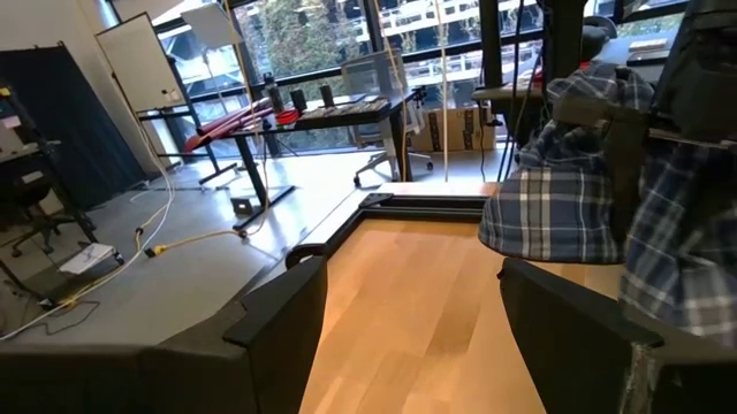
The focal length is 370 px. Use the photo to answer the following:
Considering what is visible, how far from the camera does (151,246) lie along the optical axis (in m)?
3.230

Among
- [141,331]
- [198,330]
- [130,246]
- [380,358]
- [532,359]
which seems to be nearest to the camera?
[198,330]

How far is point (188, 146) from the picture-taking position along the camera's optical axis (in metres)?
2.754

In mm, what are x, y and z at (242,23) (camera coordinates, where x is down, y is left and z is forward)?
(-1988, 1372, 3920)

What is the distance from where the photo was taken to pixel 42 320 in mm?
2504

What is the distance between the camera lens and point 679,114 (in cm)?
24.2

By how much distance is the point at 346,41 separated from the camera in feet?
11.967

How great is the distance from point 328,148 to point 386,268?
12.608 feet

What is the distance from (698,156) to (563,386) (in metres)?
0.271

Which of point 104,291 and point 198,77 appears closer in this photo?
point 104,291

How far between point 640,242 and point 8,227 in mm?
4937

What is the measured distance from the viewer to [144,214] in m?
4.009

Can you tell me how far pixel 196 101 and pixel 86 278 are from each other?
2.417m

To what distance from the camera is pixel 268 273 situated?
2.448 metres

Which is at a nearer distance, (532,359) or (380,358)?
(532,359)

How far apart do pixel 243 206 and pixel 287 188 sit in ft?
1.524

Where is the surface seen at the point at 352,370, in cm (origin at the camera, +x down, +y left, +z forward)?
(20.1, 2.4, 46.6)

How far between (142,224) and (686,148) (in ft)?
14.166

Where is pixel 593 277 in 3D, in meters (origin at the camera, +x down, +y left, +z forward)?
(0.092, -0.306, 0.511)

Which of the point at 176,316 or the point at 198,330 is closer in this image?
the point at 198,330

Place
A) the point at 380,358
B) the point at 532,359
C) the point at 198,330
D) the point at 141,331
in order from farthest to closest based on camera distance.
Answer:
the point at 141,331 → the point at 380,358 → the point at 532,359 → the point at 198,330

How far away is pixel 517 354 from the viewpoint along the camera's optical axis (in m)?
0.435

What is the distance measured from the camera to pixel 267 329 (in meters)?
0.065
